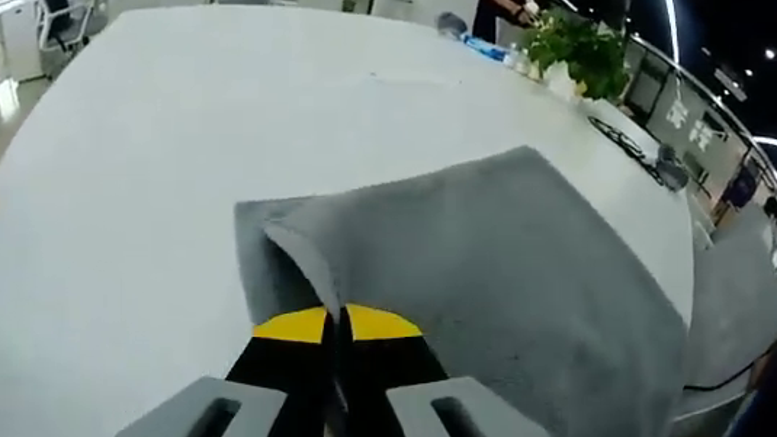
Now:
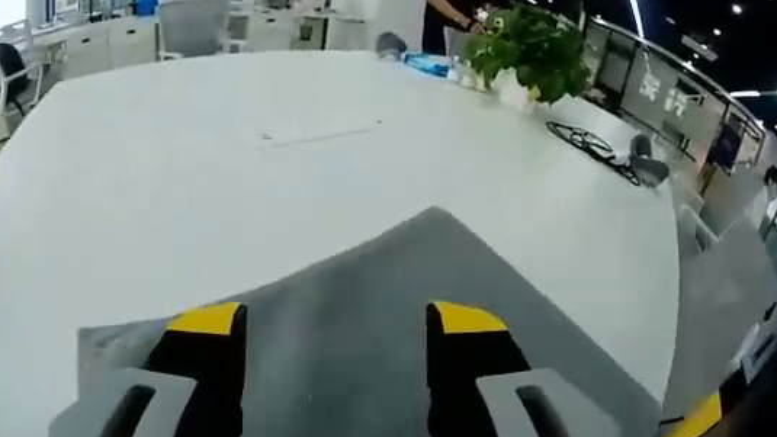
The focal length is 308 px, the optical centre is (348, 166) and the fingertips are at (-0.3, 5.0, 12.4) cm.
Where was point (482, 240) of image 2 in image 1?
[567, 180]
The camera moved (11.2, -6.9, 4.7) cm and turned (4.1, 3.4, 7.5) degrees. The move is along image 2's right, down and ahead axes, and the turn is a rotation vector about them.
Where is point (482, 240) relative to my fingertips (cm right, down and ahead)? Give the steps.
In image 1: (567, 180)
Lens distortion: too large to triangulate
Depth ≈ 30.0 cm
Right of the camera ≈ 14.4 cm
Down from the camera ≈ 7.9 cm
Offset = (right, down, depth) − fingertips = (14.4, 7.9, 30.0) − (-0.3, 5.0, 12.4) = (14.7, 2.9, 17.6) cm
Between the fingers? no
